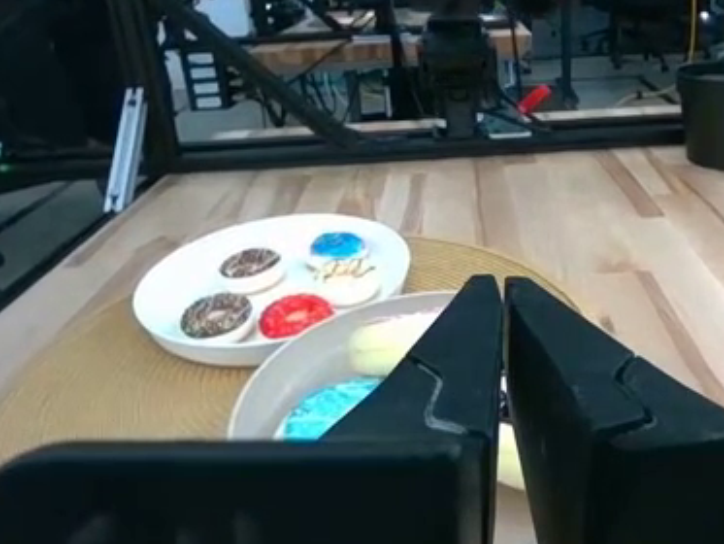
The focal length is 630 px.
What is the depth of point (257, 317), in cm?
42.4
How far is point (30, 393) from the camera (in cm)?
37.2
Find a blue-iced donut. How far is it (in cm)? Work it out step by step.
Pixel: (334, 245)
Opposite edges: (308, 253), (363, 240)
Size in pixels = √((363 - 308)² + (253 - 240)²) = 57 px
Actual size ≈ 4.4 cm
Depth = focal length · actual size / size in pixels = 630 · 4.4 / 57 = 48.6 cm
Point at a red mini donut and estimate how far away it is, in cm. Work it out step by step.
Pixel: (296, 311)
Opposite edges: (261, 329), (322, 299)
Size in pixels = √((322 - 261)² + (329 - 299)²) = 68 px
Actual size ≈ 4.3 cm
Depth = focal length · actual size / size in pixels = 630 · 4.3 / 68 = 39.8 cm
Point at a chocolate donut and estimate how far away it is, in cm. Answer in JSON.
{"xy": [218, 313], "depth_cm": 41.8}
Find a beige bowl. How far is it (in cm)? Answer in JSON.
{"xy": [305, 368], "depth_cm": 34.8}
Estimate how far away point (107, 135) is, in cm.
81.3
